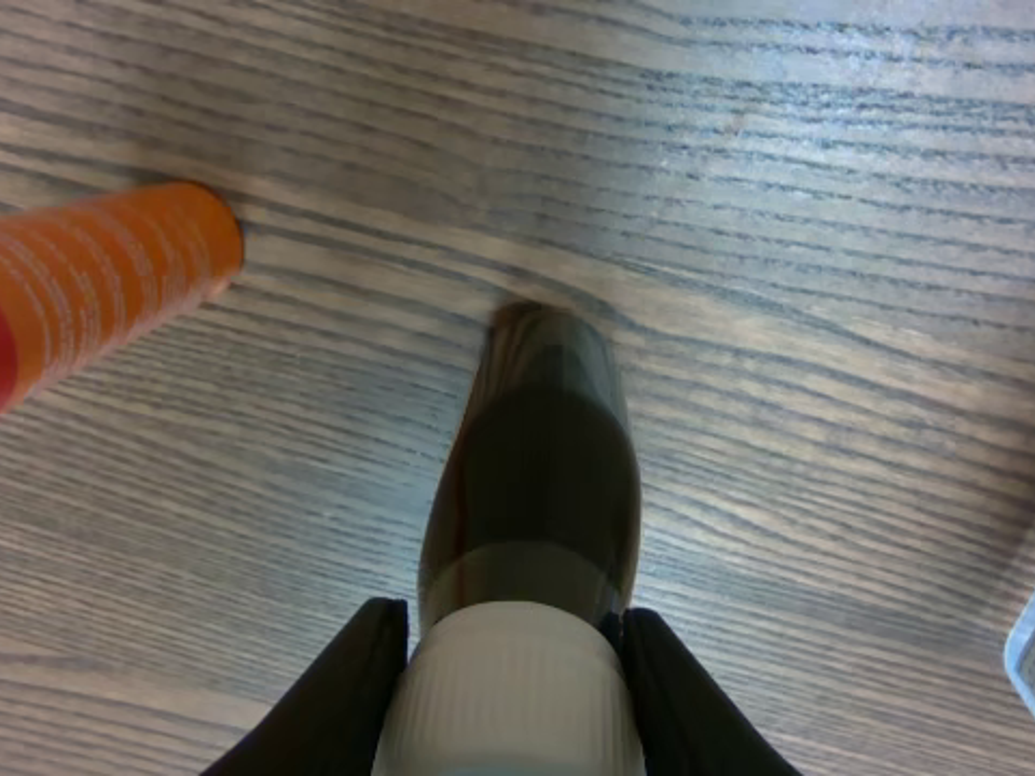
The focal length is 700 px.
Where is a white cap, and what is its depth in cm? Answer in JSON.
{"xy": [514, 701], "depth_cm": 6.7}
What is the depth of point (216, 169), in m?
0.158
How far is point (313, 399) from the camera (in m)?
0.177
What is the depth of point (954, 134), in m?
0.141
